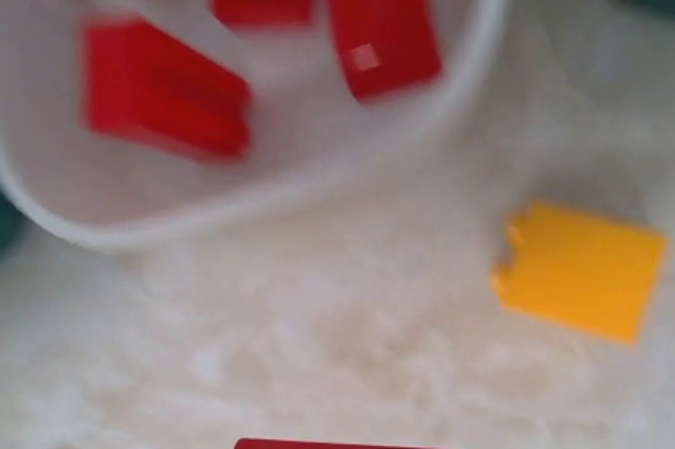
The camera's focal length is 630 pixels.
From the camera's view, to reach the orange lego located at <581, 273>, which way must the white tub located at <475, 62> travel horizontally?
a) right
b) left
a
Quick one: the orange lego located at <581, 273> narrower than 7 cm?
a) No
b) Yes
b
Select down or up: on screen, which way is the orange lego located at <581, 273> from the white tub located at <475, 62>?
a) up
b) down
b
